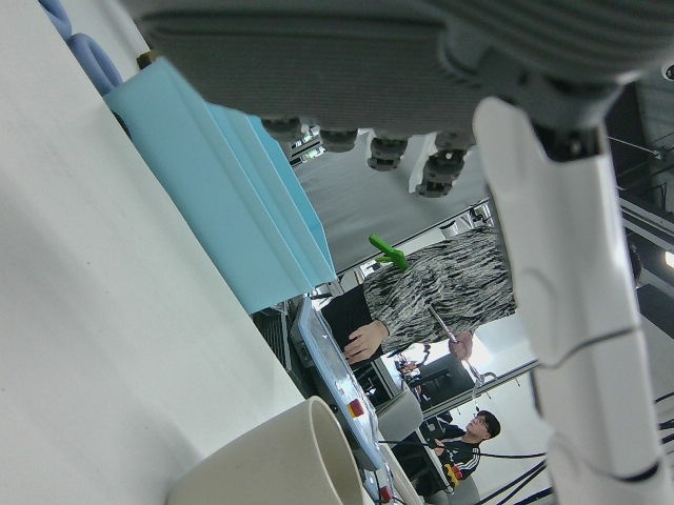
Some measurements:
Would you say the spot at pixel x=635, y=441 is behind the spot at pixel x=167, y=300, depth-wise, from the camera's view?
Answer:
no
Estimate the camera's range to the spot at pixel x=469, y=44. (Unit: cm) Round it. Answer in a sentence.
Answer:
Looking through the camera, the spot at pixel x=469, y=44 is about 7 cm away.
Please report the distance between the lens and the spot at pixel x=575, y=425. (Unit: cm) Round it. Answer in a sentence.
Answer:
The spot at pixel x=575, y=425 is at a depth of 9 cm.
Give the depth of the spot at pixel x=68, y=392 relative to the camera. (Unit: cm) Round it. Answer in a sentence.
Answer:
The spot at pixel x=68, y=392 is at a depth of 27 cm.
Is the spot at pixel x=81, y=89 more than 100 cm from where the picture was taken?
Answer:
no
Let me know the depth of the spot at pixel x=383, y=114. (Unit: cm) Round it. Answer in a sentence.
Answer:
Looking through the camera, the spot at pixel x=383, y=114 is about 9 cm away.
